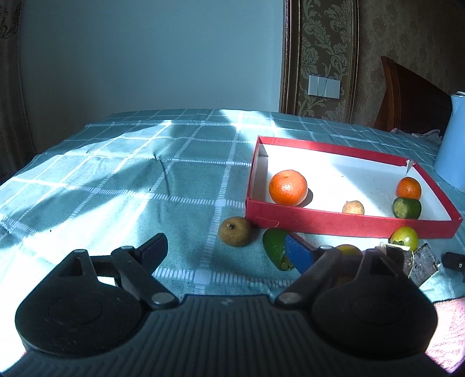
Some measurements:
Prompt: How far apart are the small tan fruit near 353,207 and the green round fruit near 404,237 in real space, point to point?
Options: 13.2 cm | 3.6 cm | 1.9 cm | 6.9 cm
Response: 6.9 cm

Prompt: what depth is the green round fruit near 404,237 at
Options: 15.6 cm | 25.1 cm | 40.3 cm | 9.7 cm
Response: 15.6 cm

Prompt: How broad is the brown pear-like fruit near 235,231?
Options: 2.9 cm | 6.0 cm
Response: 2.9 cm

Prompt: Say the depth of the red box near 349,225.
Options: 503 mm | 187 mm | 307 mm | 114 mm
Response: 187 mm

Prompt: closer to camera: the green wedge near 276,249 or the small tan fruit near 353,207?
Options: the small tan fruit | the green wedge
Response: the green wedge

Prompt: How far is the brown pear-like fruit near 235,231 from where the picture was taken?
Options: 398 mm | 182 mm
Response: 182 mm

